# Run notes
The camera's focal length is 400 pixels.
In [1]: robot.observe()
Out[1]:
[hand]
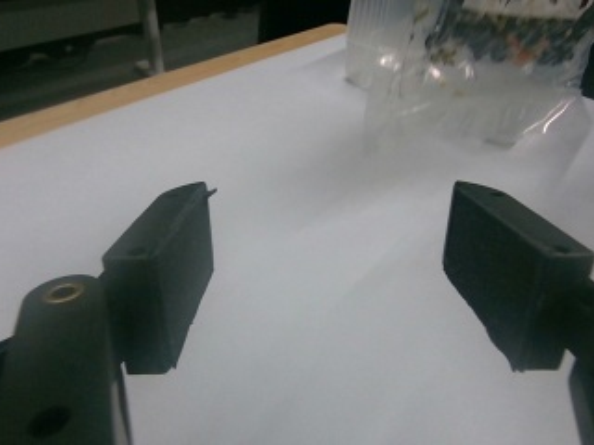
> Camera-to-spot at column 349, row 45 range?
roughly 45.1 cm
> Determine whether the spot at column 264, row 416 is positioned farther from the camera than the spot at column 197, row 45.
no
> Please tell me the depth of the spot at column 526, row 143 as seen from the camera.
roughly 42.2 cm
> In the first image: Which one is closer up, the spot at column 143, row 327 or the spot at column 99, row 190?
the spot at column 143, row 327
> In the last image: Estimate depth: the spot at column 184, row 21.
roughly 215.7 cm
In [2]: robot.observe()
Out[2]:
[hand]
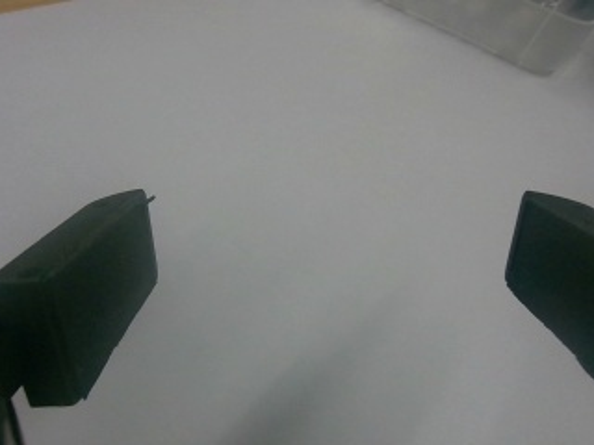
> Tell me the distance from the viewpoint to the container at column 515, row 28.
roughly 35.5 cm
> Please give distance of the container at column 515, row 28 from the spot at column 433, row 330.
roughly 31.6 cm
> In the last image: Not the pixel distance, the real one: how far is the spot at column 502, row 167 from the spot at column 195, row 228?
roughly 20.3 cm
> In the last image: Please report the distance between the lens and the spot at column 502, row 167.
roughly 26.5 cm
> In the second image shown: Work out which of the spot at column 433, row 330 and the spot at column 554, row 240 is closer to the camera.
the spot at column 554, row 240
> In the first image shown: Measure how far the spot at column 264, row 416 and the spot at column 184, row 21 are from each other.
roughly 236.2 cm
